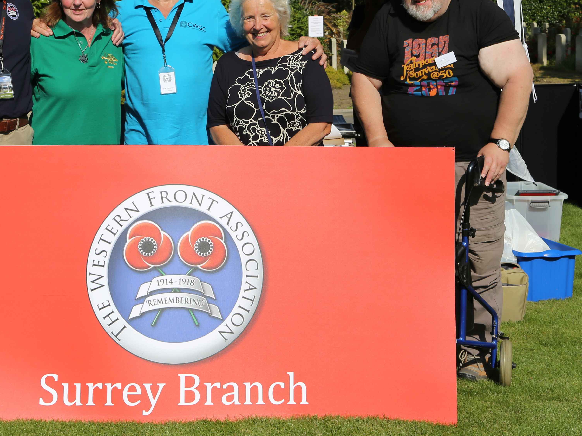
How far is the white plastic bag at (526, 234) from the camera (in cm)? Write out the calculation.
Endpoints: (511, 203), (511, 263)
True size ≈ 37.5 cm
Size in pixels = 263 - 203 = 60 px
Focal length ≈ 700 px
Distance from the camera = focal length * true size / size in pixels = 700 * 37.5 / 60 = 437.5 cm
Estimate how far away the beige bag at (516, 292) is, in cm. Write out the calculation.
Endpoints: (514, 264), (514, 321)
True size ≈ 33.0 cm
Size in pixels = 321 - 264 = 57 px
Distance from the camera = focal length * true size / size in pixels = 700 * 33.0 / 57 = 405.3 cm
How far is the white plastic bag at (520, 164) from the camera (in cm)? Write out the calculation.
Endpoints: (512, 146), (533, 182)
True size ≈ 30.5 cm
Size in pixels = sqrt((533 - 512)^2 + (182 - 146)^2) = 42 px
Distance from the camera = focal length * true size / size in pixels = 700 * 30.5 / 42 = 508.3 cm
